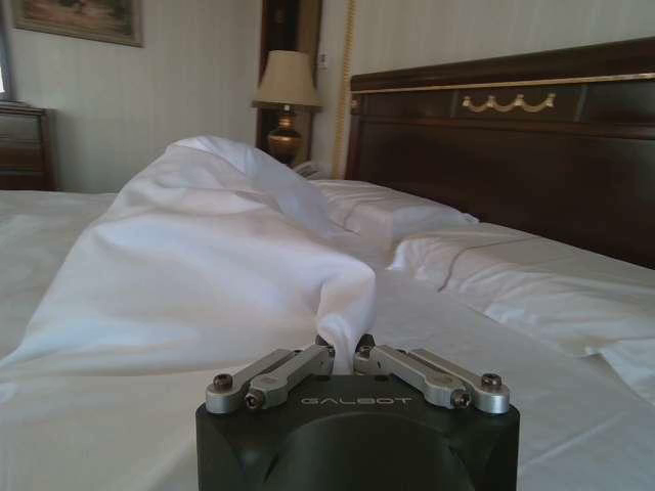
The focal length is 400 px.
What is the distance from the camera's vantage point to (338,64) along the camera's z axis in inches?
90.30

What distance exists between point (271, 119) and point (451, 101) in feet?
7.640

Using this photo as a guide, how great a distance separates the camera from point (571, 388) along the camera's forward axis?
61.1 centimetres

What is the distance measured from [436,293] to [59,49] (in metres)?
3.256

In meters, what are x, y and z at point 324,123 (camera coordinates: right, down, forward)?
(0.018, -0.772, 2.474)

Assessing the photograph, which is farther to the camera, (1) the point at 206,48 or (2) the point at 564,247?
(1) the point at 206,48

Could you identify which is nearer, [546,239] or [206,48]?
[546,239]

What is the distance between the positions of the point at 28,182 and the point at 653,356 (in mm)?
3188

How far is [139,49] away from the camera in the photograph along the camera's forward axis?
306.6cm

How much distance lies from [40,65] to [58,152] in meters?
0.606

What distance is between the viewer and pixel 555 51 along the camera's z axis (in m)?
1.134

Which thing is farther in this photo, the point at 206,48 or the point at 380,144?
the point at 206,48

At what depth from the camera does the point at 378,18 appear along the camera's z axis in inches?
76.45

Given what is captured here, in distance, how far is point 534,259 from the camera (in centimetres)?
89.4

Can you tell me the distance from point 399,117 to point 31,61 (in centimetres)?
270.1

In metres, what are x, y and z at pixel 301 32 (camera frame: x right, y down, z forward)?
(-0.137, -1.443, 2.660)

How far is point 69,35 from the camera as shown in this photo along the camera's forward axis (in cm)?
284.3

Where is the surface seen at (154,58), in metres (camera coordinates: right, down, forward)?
(-1.318, -1.489, 3.127)

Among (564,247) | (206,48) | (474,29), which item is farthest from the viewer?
(206,48)

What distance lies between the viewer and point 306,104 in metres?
2.310

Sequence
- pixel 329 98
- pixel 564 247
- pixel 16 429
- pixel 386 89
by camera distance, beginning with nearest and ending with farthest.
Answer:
pixel 16 429 < pixel 564 247 < pixel 386 89 < pixel 329 98

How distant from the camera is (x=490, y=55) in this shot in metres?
1.388

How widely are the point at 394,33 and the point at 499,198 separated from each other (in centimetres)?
100.1
